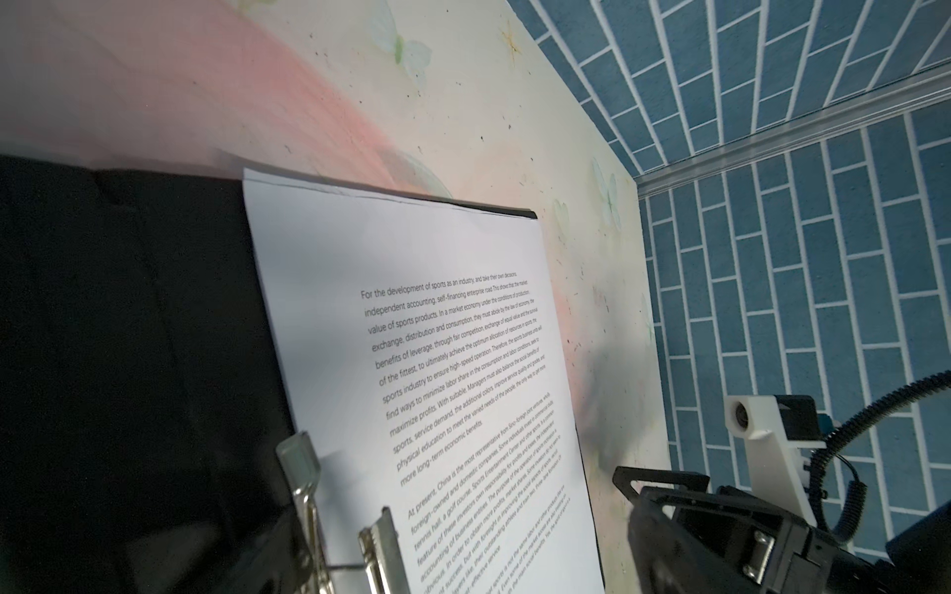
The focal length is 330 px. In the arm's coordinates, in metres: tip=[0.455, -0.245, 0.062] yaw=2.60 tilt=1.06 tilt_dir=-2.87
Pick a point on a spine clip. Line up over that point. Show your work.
Spine clip: at (308, 493)
Spot straight below the gripper: (365, 489)
Gap right in the image ≈ -0.023 m
Gap up in the image ≈ 0.004 m
Image right, in the arm's axes = (cos(yaw), sin(yaw)) = (cos(2.60), sin(2.60)) = (-0.857, 0.516)
Image up, in the arm's axes = (-sin(yaw), cos(yaw)) = (-0.516, -0.857)
Move = gap right × image right + gap up × image up = -0.023 × (-0.857, 0.516) + 0.004 × (-0.516, -0.857) = (0.018, -0.015) m
Target = tip + move = (0.455, -0.245) + (0.018, -0.015) = (0.473, -0.260) m
Distance to move = √(0.018² + (-0.015)²) = 0.023 m
Lined up already (within 0.02 m)? 0.023 ≥ 0.02, so no
